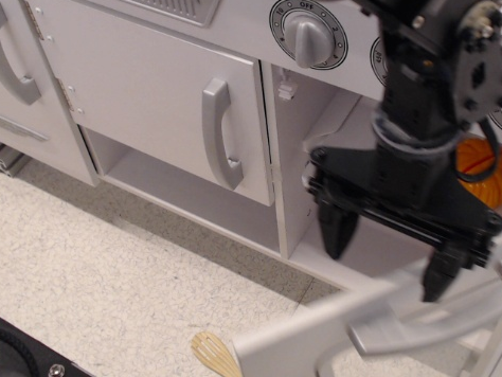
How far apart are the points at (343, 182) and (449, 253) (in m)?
0.064
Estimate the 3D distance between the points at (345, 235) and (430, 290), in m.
0.056
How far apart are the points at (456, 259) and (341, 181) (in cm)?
7.0
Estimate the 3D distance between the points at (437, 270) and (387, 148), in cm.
8.1
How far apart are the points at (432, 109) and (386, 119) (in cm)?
3.2
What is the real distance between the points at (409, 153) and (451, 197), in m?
0.054
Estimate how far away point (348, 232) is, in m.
0.370
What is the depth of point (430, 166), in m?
0.290
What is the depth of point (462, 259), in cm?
31.3
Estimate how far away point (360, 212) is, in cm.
34.3
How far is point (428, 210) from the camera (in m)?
0.312
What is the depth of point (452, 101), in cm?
25.5
